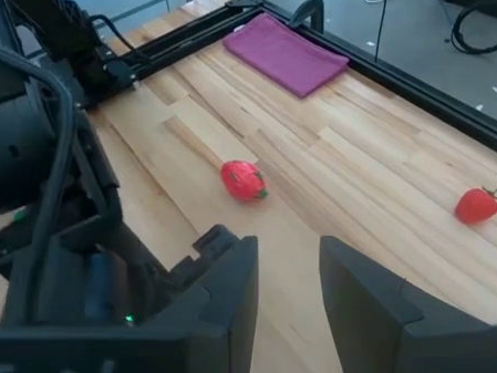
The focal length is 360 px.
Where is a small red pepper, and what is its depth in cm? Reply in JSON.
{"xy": [477, 206], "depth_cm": 42.3}
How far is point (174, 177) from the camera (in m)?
0.525
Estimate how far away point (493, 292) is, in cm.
38.9
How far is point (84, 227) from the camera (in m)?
0.182
